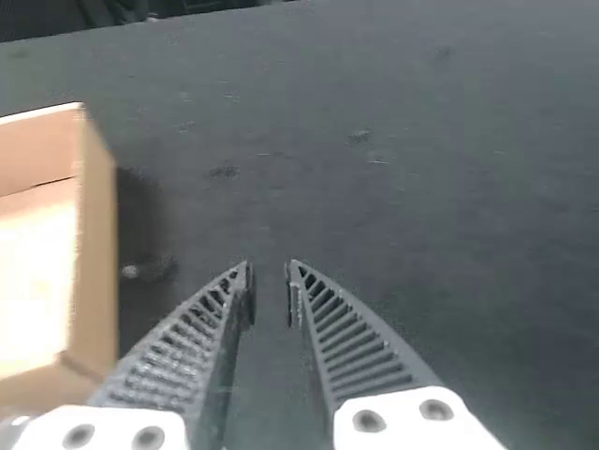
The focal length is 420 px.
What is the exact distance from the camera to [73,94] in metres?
0.31

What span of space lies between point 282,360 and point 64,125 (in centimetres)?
16.6

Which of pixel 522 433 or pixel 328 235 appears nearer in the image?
pixel 522 433

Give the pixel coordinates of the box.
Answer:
(86, 235)

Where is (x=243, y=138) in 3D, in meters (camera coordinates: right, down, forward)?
(-0.032, -0.053, 0.273)

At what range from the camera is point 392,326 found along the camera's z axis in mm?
198

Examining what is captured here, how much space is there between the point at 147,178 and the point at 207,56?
4.71 inches

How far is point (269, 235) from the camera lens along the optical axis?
0.23 m

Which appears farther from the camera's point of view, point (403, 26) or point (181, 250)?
point (403, 26)

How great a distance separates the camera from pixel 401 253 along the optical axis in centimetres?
21.9

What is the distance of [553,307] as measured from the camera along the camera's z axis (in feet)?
0.65

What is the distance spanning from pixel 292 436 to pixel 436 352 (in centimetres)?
7.2

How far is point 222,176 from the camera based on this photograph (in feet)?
0.84

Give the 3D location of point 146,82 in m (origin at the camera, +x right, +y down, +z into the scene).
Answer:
(-0.108, -0.100, 0.311)

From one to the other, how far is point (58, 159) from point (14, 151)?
0.02 metres

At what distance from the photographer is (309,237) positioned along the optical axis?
0.23 m

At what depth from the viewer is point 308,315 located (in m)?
0.11

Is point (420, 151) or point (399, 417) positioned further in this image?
point (420, 151)
